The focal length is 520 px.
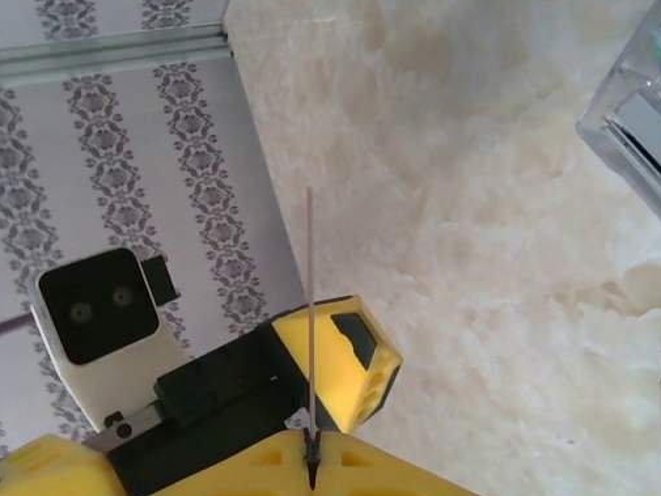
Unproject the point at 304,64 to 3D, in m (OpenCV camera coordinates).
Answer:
(-0.028, -0.193, 0.548)

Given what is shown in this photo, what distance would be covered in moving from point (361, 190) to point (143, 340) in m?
0.323

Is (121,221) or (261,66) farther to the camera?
(121,221)

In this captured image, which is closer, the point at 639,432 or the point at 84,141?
the point at 639,432

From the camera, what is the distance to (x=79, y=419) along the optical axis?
70.2 cm

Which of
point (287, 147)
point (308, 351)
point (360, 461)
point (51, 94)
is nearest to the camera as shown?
point (360, 461)

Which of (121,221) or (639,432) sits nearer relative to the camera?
(639,432)

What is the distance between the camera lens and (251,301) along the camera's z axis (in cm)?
81.2

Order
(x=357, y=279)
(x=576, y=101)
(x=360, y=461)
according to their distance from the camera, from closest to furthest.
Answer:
(x=360, y=461) < (x=576, y=101) < (x=357, y=279)

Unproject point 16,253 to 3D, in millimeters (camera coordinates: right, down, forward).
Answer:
(-439, 7, 699)

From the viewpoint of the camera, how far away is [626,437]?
29.9cm

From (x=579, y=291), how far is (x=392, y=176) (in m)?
0.197

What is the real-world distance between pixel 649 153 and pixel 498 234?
0.542ft

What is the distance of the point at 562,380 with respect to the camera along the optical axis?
0.333 meters

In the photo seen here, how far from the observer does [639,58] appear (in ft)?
0.776

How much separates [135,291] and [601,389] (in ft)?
0.880

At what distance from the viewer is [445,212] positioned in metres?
0.398

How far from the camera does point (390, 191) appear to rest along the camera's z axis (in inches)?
18.12

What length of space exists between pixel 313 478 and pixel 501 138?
0.295 meters

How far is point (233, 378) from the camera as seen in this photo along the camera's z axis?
226 millimetres

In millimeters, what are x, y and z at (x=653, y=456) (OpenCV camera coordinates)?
(180, 116, 286)

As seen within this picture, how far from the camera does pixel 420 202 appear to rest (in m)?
0.423

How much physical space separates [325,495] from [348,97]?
0.451 metres
